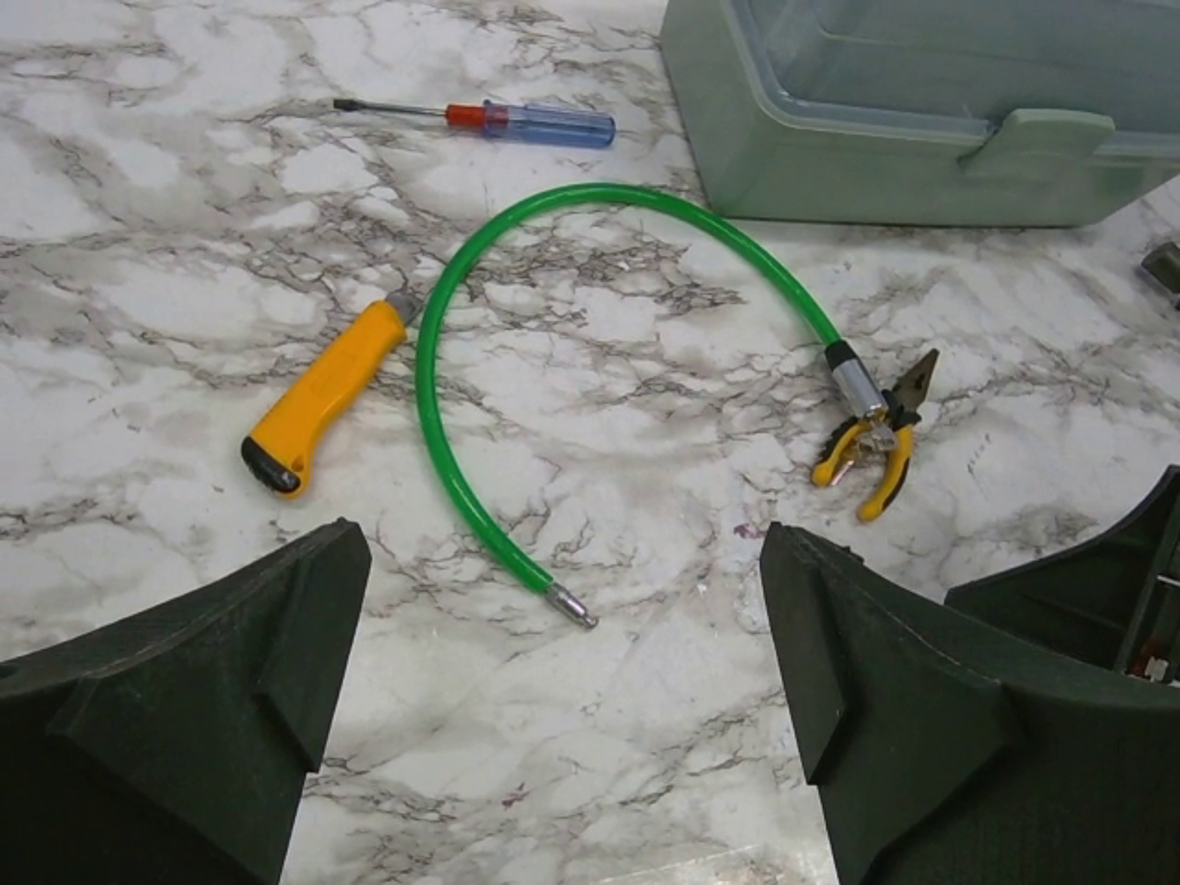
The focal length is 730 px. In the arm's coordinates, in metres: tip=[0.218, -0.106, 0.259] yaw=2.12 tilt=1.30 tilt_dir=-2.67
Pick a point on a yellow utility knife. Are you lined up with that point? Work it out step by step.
Yellow utility knife: pixel (323, 397)
Where the gripper would land if lowered vertically: (454, 677)
Gap right in the picture ≈ -0.082 m
Gap up in the picture ≈ 0.138 m
Picture right, in the arm's axes = (cos(yaw), sin(yaw)) = (cos(2.12), sin(2.12)) = (-0.522, 0.853)
Picture up, in the arm's axes = (-sin(yaw), cos(yaw)) = (-0.853, -0.522)
Move = gap right * picture right + gap up * picture up = -0.082 * (-0.522, 0.853) + 0.138 * (-0.853, -0.522) = (-0.075, -0.142) m
New position = tip + move = (0.218, -0.106) + (-0.075, -0.142) = (0.143, -0.248) m
Distance to move = sqrt((-0.075)^2 + (-0.142)^2) = 0.161 m
Lined up (within 0.02 m)? 0.161 >= 0.02, so no
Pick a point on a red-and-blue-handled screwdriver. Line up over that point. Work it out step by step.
Red-and-blue-handled screwdriver: pixel (535, 124)
Where the gripper would land if lowered vertically: (454, 677)
Gap right in the picture ≈ 0.024 m
Gap up in the picture ≈ 0.373 m
Picture right, in the arm's axes = (cos(yaw), sin(yaw)) = (cos(2.12), sin(2.12)) = (-0.522, 0.853)
Picture up, in the arm's axes = (-sin(yaw), cos(yaw)) = (-0.853, -0.522)
Move = gap right * picture right + gap up * picture up = 0.024 * (-0.522, 0.853) + 0.373 * (-0.853, -0.522) = (-0.331, -0.174) m
New position = tip + move = (0.218, -0.106) + (-0.331, -0.174) = (-0.113, -0.280) m
Distance to move = sqrt((-0.331)^2 + (-0.174)^2) = 0.374 m
Lined up before moving (within 0.02 m)? 0.374 >= 0.02, so no
